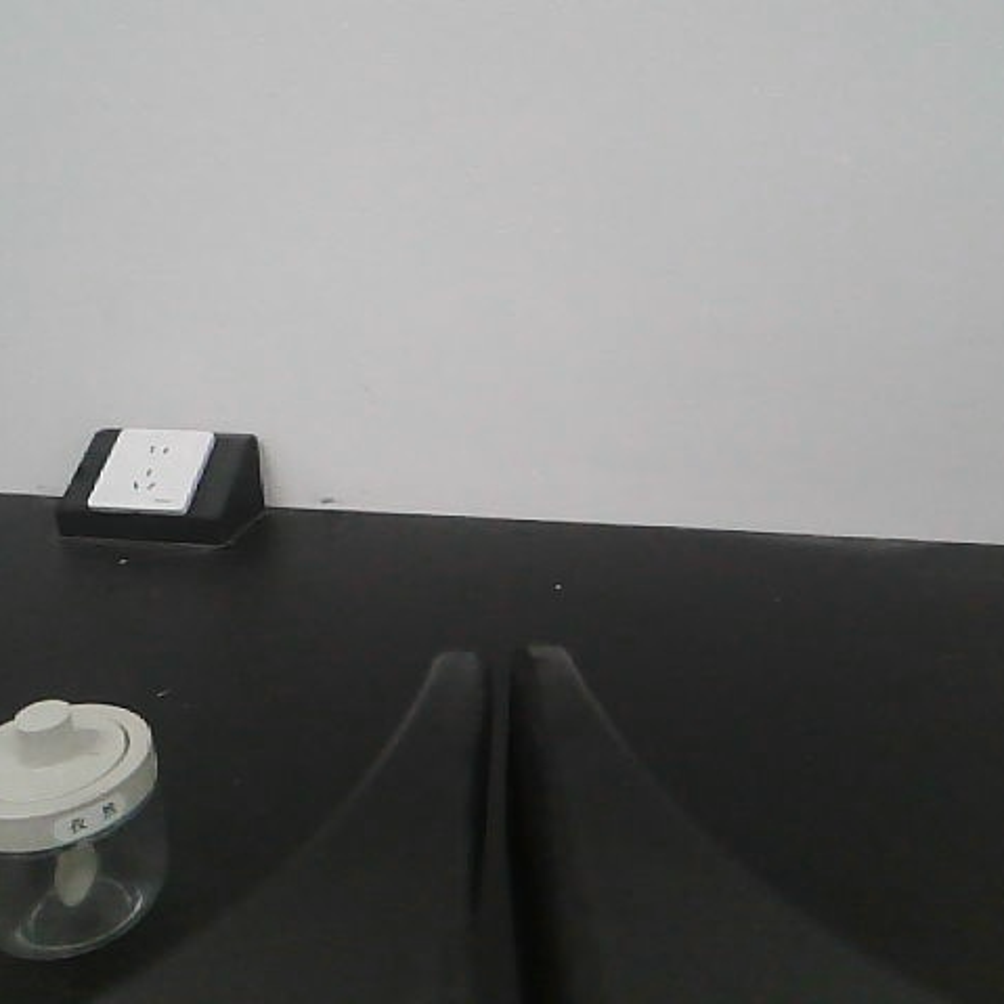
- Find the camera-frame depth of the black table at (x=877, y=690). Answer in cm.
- 64.1 cm.
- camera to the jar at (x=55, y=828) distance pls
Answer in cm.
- 41.1 cm.
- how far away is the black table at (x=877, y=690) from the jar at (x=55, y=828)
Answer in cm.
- 46.7 cm.
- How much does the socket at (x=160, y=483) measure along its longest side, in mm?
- 159 mm.
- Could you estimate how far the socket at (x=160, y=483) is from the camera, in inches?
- 34.6 in.
